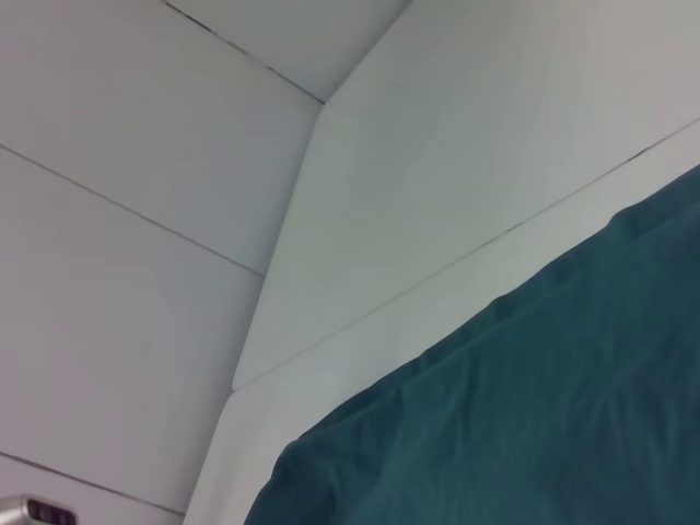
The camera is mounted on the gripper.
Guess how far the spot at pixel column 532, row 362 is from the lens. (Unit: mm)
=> 415
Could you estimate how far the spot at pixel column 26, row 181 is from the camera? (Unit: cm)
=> 96.1
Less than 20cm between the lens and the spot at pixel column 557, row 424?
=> no
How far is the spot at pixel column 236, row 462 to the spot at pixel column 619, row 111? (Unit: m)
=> 0.592
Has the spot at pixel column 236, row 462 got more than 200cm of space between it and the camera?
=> no
